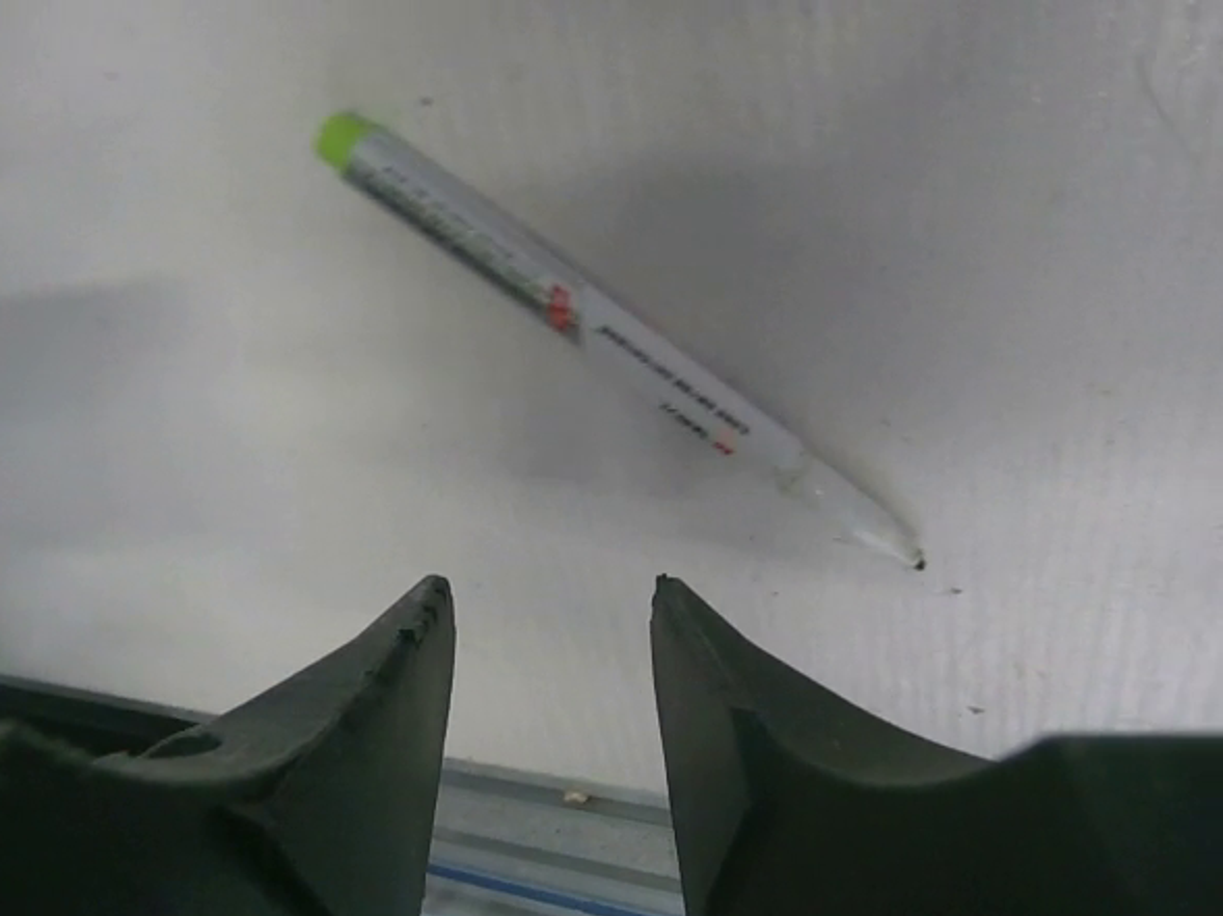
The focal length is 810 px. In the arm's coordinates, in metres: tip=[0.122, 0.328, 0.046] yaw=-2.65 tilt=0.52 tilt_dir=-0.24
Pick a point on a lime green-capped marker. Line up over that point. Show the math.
Lime green-capped marker: at (366, 154)
Spot straight below the gripper: (603, 529)
Offset right in the image ≈ -0.046 m
Offset up in the image ≈ 0.070 m
Image right, in the arm's axes = (cos(yaw), sin(yaw)) = (cos(-2.65), sin(-2.65)) = (-0.882, -0.472)
Image up, in the arm's axes = (-sin(yaw), cos(yaw)) = (0.472, -0.882)
Move = offset right · image right + offset up · image up = -0.046 · (-0.882, -0.472) + 0.070 · (0.472, -0.882) = (0.074, -0.040) m
New position = tip + move = (0.122, 0.328) + (0.074, -0.040) = (0.196, 0.288) m
Distance to move = √(0.074² + (-0.040)²) = 0.084 m
Lined up already (within 0.02 m)? 0.084 ≥ 0.02, so no
